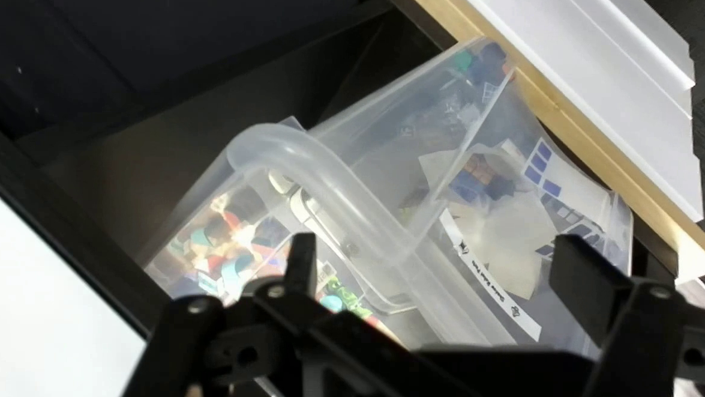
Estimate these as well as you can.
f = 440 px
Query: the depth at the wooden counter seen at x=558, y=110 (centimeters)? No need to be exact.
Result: 43 centimeters
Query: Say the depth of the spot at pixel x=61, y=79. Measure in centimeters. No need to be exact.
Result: 24 centimeters
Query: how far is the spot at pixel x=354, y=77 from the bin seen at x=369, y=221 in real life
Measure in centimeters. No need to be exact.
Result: 35 centimeters
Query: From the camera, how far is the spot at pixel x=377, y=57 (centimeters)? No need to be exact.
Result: 47 centimeters
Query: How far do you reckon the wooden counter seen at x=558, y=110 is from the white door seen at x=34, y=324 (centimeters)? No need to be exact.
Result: 44 centimeters
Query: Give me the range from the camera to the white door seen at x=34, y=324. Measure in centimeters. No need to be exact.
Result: 17 centimeters
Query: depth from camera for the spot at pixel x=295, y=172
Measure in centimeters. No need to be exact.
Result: 18 centimeters
